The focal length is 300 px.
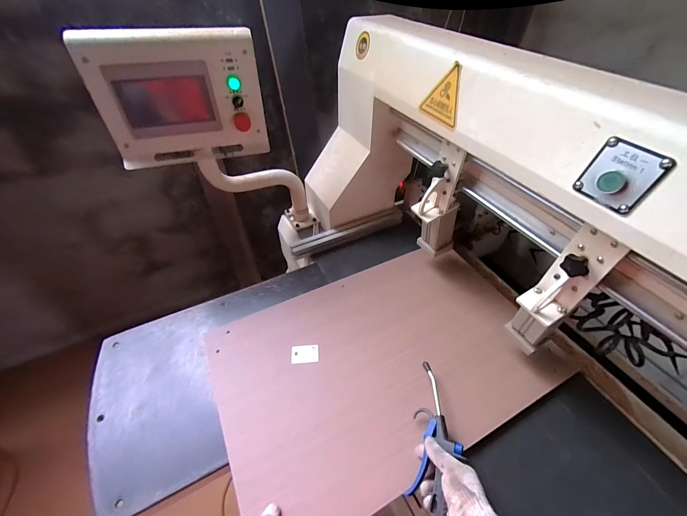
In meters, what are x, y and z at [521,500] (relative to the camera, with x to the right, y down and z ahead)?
(0.325, 0.442, 0.550)

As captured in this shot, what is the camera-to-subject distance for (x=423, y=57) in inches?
23.34

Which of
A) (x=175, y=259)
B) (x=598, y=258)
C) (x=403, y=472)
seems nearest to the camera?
(x=598, y=258)

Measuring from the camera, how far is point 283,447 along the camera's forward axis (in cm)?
58.9

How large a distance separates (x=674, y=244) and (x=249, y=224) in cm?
145.7

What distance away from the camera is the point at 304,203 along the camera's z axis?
104.2 cm

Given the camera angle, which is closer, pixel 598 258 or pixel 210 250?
pixel 598 258

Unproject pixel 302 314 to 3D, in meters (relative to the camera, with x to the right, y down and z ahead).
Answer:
(-0.105, 0.148, 0.784)

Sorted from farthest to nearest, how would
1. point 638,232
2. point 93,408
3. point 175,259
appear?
point 175,259 > point 93,408 > point 638,232

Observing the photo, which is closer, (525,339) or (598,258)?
(598,258)

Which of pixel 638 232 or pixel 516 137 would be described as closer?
pixel 638 232

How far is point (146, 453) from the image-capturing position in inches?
23.18

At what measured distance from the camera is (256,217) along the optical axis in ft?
5.09

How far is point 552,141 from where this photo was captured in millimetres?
436

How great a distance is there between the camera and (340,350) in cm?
70.2

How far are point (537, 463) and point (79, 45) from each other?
118.2 cm

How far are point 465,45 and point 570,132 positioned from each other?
0.31 m

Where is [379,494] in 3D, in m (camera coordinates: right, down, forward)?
(0.063, 0.417, 0.532)

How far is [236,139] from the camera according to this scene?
774 mm

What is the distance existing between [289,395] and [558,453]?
54.1 cm

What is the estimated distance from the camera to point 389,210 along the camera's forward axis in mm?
1034

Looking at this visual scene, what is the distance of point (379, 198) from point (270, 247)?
101.6cm

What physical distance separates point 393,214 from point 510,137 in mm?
559
